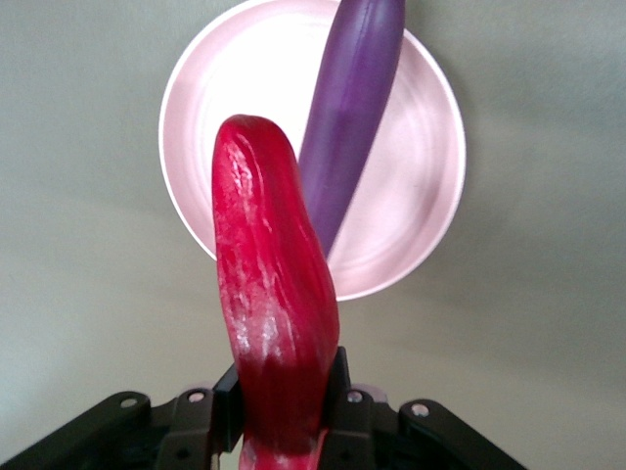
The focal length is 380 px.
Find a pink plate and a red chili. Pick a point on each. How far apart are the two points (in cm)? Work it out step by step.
Pink plate: pixel (250, 63), depth: about 23.8 cm
Red chili: pixel (277, 291), depth: about 11.0 cm
Difference in the image plane: about 12.9 cm
Depth difference = 23.8 - 11.0 = 12.8 cm
Distance = sqrt(difference in the image plane^2 + depth difference^2) = sqrt(12.9^2 + 12.8^2) = 18.2 cm
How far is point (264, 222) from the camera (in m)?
0.108
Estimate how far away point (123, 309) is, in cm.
37.1
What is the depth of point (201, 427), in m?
0.095
